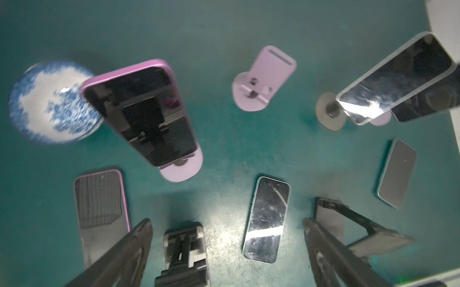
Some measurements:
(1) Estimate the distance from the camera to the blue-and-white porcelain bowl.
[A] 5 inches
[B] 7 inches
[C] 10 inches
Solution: [C]
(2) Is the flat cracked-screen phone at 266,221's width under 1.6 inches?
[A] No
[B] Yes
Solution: [A]
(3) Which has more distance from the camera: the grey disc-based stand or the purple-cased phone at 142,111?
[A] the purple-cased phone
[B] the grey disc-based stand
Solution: [B]
